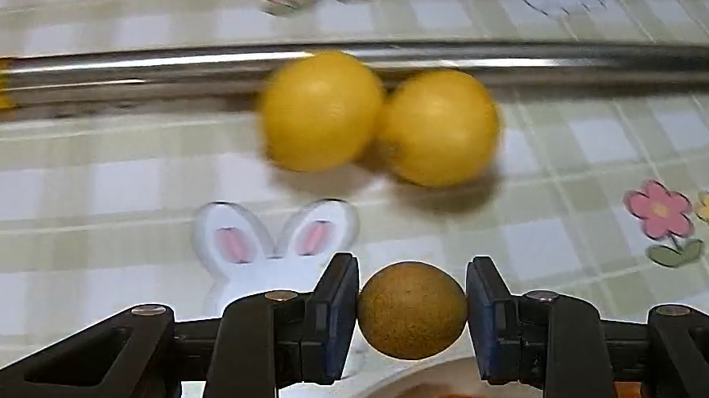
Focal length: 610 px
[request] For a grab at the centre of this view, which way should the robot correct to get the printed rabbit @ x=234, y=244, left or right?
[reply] Left.
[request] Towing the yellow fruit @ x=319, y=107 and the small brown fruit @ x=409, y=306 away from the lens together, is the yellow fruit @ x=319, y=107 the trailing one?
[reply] No.
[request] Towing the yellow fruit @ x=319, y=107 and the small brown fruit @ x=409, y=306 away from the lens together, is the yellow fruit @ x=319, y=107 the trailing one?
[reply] No.
